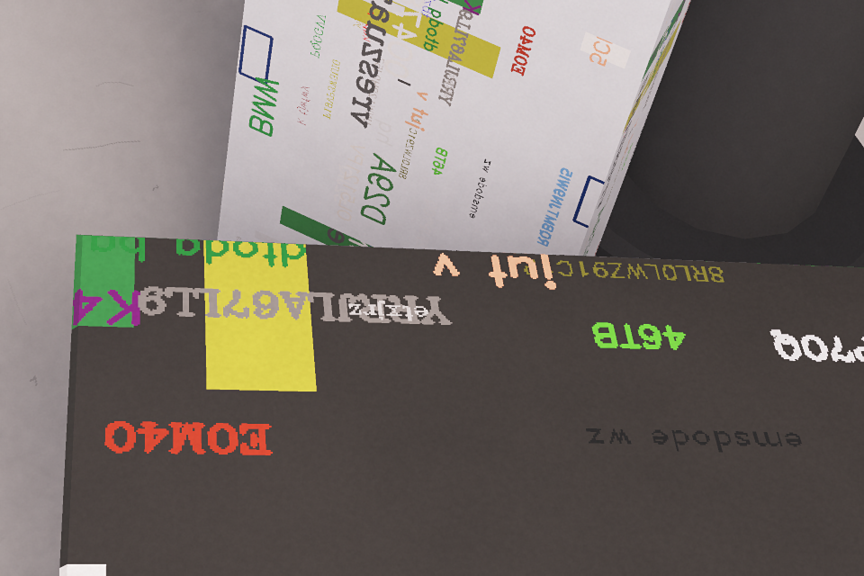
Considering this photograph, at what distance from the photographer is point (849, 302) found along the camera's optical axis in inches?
8.51

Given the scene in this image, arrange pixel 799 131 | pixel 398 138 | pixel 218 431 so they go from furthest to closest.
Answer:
1. pixel 799 131
2. pixel 398 138
3. pixel 218 431

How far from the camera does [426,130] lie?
35.5 cm

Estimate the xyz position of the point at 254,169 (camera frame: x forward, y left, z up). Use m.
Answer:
(0.386, 0.043, 0.028)

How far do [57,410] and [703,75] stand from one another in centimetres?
19.6

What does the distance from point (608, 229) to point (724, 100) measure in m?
0.051

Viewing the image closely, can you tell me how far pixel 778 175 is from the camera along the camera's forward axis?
0.450 meters

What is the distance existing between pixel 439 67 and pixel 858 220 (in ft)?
0.628

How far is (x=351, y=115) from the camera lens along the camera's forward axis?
361 millimetres

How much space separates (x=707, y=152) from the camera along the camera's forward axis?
44.9cm

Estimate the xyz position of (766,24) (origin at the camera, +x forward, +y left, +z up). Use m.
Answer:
(0.414, -0.086, 0.068)

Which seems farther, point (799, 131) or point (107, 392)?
point (799, 131)

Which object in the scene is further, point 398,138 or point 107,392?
point 398,138

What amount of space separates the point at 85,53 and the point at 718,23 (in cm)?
21.3

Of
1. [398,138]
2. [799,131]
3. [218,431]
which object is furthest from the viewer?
[799,131]

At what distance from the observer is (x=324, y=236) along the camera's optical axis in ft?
1.283

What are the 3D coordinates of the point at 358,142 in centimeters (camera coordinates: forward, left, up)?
(36.6, 1.7, 3.3)

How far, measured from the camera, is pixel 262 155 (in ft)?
1.251

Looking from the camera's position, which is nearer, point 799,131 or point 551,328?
point 551,328

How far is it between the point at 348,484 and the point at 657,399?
0.137ft

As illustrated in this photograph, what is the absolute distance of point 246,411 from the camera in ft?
0.611

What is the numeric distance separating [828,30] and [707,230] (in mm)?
78

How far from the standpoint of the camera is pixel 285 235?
397mm
